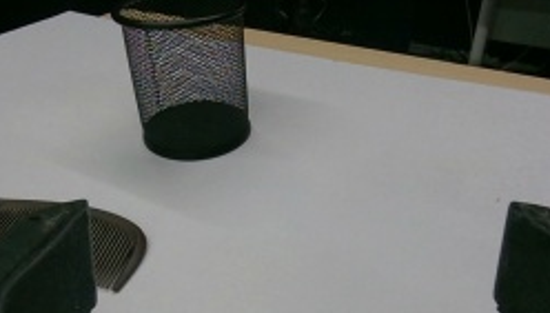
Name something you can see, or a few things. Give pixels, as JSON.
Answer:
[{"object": "mesh cup", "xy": [187, 72]}]

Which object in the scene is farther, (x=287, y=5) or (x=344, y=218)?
(x=287, y=5)

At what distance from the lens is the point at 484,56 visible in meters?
1.76

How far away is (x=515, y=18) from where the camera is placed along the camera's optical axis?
61.45 inches

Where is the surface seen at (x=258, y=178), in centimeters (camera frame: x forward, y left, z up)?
(32.1, 1.1, -1.5)

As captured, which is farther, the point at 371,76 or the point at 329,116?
the point at 371,76

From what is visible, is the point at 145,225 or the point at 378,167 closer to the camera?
the point at 145,225

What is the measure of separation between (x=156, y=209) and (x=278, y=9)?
1580mm

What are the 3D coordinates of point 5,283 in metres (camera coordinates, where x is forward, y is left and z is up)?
(0.061, 0.036, -0.017)

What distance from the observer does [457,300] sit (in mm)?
233

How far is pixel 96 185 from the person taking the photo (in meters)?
0.32

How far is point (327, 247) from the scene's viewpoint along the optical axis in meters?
0.27

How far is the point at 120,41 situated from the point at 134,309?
39.9cm

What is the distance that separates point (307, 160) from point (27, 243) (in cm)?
27.4

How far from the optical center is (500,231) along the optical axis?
274 mm

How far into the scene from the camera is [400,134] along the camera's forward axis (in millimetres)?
366

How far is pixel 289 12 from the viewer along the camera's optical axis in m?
1.91

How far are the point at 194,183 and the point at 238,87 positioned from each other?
0.07 m
